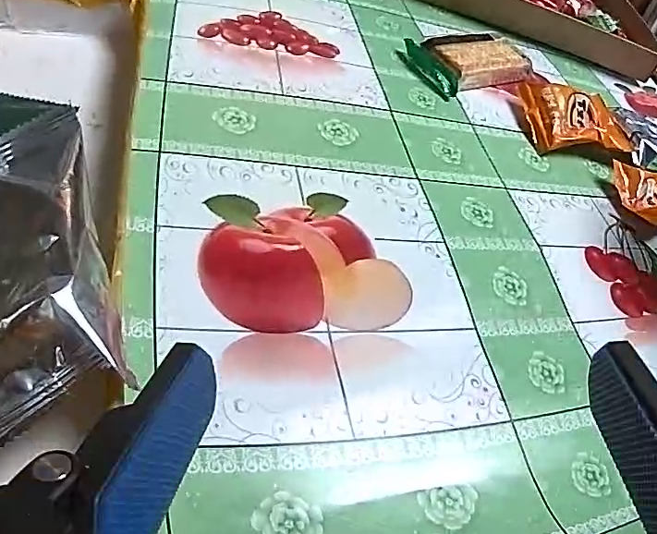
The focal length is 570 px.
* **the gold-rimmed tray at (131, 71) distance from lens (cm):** 26
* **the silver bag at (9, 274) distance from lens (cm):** 14
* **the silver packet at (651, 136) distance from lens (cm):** 38
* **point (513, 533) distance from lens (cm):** 18
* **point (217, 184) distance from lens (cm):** 26
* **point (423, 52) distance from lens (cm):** 38
